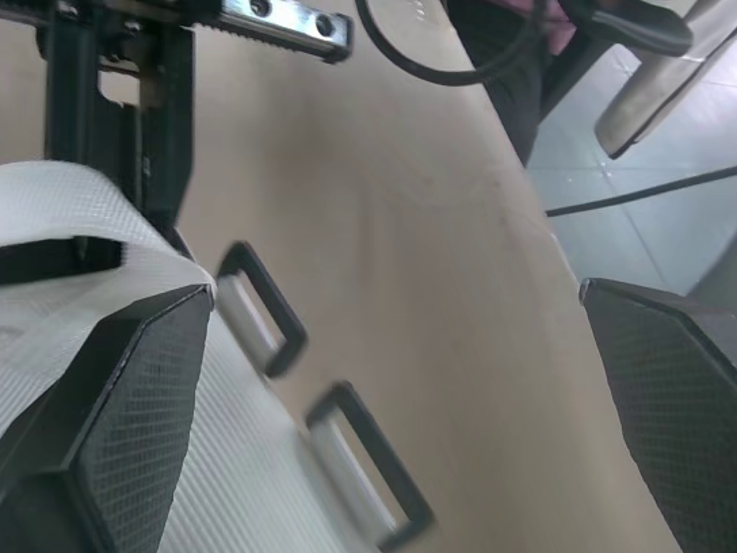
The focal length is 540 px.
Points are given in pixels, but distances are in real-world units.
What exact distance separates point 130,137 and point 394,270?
0.130m

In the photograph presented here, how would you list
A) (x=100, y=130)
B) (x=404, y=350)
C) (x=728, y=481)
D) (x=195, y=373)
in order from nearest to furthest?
1. (x=728, y=481)
2. (x=195, y=373)
3. (x=100, y=130)
4. (x=404, y=350)

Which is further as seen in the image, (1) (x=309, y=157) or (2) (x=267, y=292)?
(1) (x=309, y=157)

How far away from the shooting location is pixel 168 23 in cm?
13.2

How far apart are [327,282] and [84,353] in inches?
6.08

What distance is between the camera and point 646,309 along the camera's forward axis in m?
0.082

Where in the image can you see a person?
(501,12)

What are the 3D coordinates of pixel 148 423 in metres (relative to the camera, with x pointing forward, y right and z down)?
(0.072, -0.030, 0.020)

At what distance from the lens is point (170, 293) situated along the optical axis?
3.55 inches

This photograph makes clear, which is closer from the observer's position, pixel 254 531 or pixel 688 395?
pixel 688 395

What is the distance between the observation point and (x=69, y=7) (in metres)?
0.122

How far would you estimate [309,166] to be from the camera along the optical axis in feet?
0.815

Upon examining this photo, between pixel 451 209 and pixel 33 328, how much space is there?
20.5cm

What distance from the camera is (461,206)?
10.87 inches

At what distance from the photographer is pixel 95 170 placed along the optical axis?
0.126m

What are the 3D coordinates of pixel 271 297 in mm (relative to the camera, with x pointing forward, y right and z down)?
(130, -24, 5)

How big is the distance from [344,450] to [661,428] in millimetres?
77

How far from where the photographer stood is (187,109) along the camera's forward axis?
0.141 m
